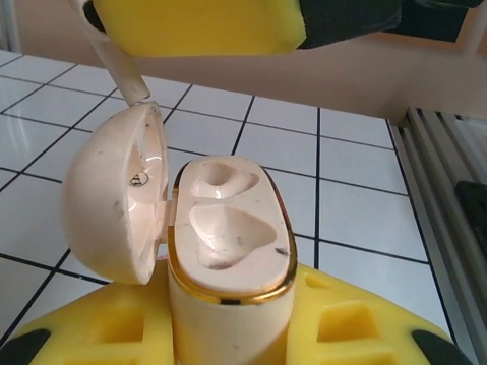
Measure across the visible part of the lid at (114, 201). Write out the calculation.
Actual size ≈ 3.0 cm
Endpoints: (114, 115), (114, 280)
Size in the image = 280 − 115 = 165 px
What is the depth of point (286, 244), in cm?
6.8
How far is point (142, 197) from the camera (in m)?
0.075
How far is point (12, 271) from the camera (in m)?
0.304
